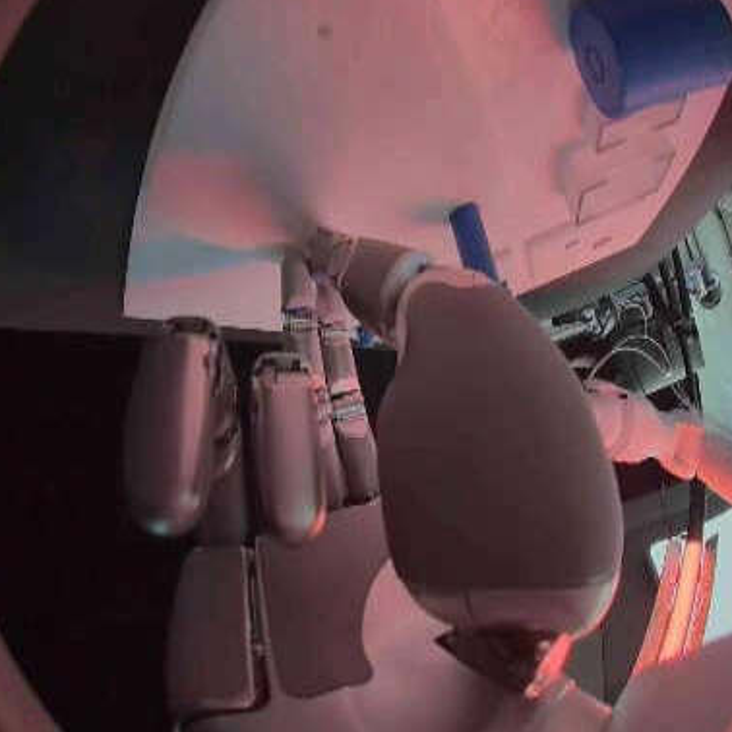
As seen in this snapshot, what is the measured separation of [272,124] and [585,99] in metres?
0.13

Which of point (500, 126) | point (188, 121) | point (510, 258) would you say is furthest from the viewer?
point (510, 258)

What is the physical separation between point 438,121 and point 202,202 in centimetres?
9.8

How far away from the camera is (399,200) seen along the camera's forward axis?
0.12 meters

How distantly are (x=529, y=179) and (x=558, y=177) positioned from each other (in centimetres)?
2.2

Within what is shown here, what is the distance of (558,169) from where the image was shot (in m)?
0.11

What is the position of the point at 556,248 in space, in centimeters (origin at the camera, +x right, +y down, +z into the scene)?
(18.1, -8.9, 19.7)

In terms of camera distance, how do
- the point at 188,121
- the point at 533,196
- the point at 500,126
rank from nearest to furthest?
1. the point at 188,121
2. the point at 500,126
3. the point at 533,196

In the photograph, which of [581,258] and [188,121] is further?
[581,258]

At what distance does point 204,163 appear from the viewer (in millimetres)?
72

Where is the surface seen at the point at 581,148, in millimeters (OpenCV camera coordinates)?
(111, -91, 87)

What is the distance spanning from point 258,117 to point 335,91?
26mm

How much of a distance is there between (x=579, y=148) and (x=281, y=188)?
0.494 feet

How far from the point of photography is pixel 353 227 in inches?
5.20

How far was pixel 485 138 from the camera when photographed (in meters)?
0.09

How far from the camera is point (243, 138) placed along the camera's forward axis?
70 mm

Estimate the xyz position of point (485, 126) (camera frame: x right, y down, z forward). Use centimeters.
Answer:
(4.8, -8.0, 8.3)

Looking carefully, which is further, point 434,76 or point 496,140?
point 496,140

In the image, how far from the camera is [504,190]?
122 millimetres

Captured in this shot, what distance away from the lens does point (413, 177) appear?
10.7 centimetres

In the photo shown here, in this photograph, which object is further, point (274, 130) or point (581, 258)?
point (581, 258)

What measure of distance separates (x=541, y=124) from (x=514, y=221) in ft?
0.25

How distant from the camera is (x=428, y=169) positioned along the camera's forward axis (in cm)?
10.4
